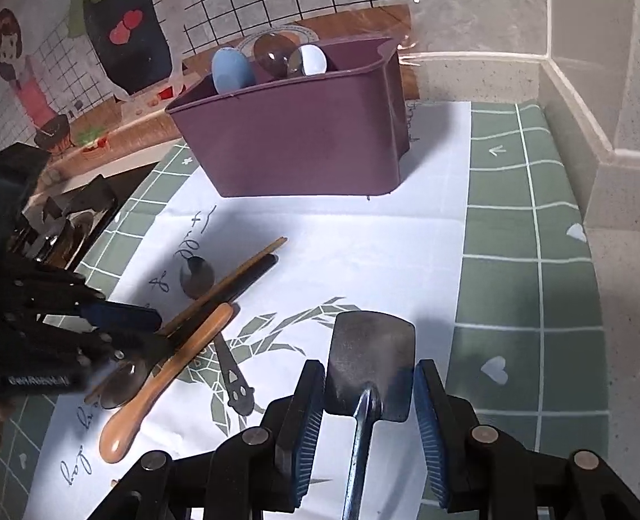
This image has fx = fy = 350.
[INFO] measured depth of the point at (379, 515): 0.122 m.
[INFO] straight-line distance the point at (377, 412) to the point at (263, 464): 0.046 m.
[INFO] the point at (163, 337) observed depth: 0.205 m.
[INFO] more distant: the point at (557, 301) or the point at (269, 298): The point at (269, 298).
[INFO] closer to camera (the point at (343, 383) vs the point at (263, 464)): The point at (263, 464).
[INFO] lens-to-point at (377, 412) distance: 0.102 m.
